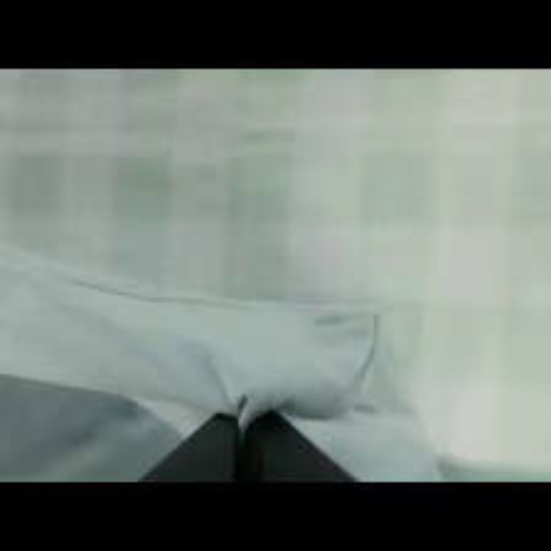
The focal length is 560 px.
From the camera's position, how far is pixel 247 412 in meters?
0.182

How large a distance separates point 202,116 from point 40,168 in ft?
0.396

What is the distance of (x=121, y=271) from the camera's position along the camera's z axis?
1.222 ft

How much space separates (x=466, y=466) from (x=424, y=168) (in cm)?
16.8

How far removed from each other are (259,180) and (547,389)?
199mm

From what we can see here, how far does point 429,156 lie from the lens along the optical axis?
32.0 centimetres

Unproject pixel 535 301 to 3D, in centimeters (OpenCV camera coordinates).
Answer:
(15.8, -0.3, 30.2)

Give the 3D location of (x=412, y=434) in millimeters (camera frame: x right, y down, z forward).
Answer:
(98, 72, 319)

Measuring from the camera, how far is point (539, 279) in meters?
0.302

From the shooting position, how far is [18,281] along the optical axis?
0.383 metres

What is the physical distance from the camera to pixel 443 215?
1.039 feet

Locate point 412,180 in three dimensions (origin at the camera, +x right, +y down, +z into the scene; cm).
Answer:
(9.9, -7.2, 32.2)

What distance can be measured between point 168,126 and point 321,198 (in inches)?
4.39

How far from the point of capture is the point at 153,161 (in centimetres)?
36.7

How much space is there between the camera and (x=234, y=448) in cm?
15.8

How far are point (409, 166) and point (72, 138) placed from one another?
0.727 ft

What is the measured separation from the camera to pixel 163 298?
361 mm

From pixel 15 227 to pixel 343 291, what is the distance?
230mm
